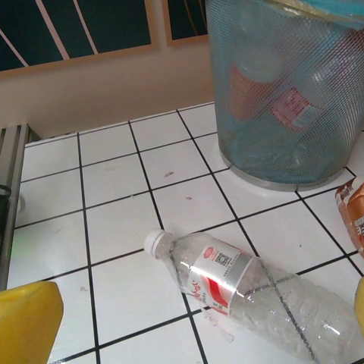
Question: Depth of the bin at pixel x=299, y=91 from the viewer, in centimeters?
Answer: roughly 30.9 cm

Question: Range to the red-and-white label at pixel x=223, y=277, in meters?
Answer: roughly 0.281 m

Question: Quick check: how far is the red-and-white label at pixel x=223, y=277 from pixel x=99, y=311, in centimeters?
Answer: roughly 15.2 cm

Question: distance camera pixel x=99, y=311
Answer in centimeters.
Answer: roughly 33.5 cm

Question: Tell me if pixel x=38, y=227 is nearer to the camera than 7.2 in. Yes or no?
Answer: no

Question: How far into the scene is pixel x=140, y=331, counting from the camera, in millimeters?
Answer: roughly 314 mm

